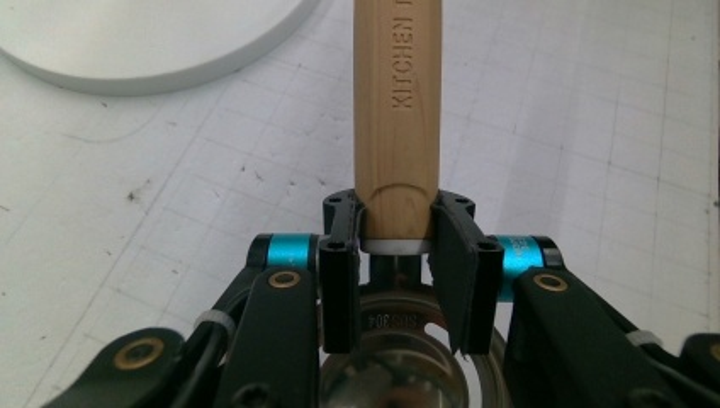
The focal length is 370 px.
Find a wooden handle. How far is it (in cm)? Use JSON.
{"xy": [398, 24], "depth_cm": 8.2}
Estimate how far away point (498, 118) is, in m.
0.190
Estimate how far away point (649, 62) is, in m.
0.206
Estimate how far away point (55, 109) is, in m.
0.188
